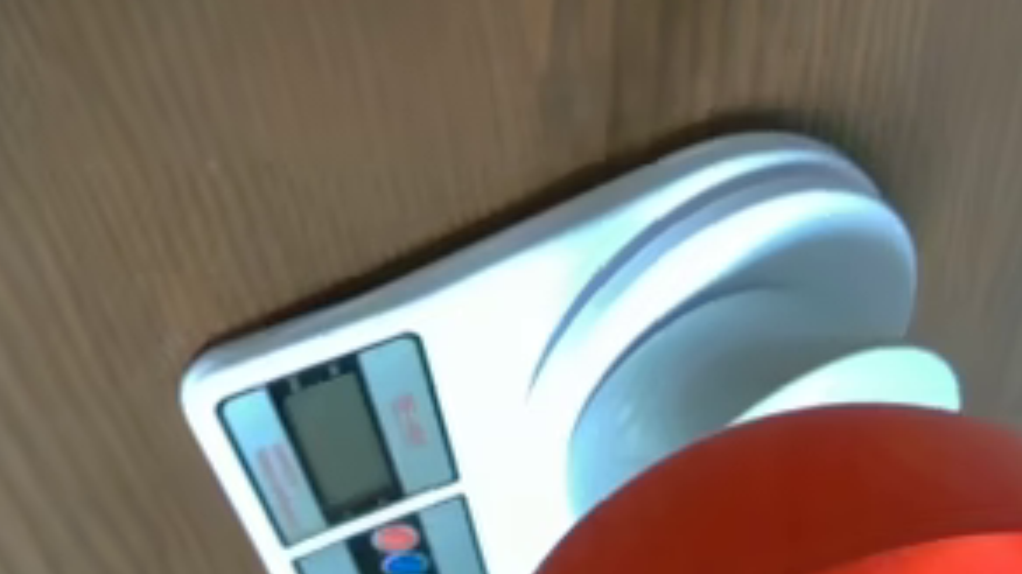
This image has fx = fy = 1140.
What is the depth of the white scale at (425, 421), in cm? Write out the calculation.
Physical size ≈ 21.4 cm
Opposite edges: (245, 527), (913, 245)
Size in the image = √((913 - 245)² + (527 - 245)²) = 725 px
Depth = focal length · physical size / size in the image = 1140 · 21.4 / 725 = 33.6 cm
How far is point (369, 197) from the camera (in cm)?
28.7
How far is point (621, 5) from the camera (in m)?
0.287
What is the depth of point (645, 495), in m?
0.095
